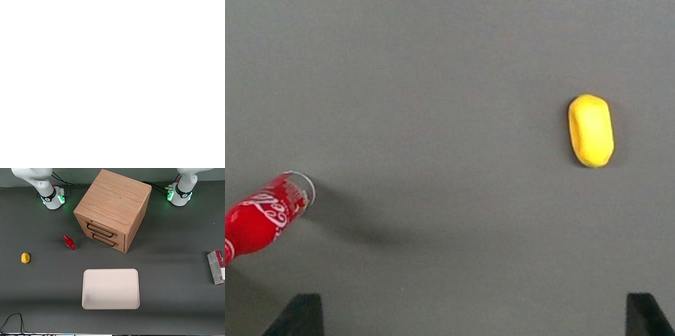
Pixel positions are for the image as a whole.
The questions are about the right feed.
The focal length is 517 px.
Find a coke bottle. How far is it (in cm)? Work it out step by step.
Location: (252, 225)
Opposite edges: (234, 204), (271, 243)
Span in the image = √((271 - 234)² + (243 - 204)²) = 54 px
Real span ≈ 5.2 cm
Distance from the camera = focal length · real span / span in the image = 517 · 5.2 / 54 = 49.8 cm
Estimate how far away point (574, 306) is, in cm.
64.6
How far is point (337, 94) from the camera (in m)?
0.592
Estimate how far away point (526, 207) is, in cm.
62.0
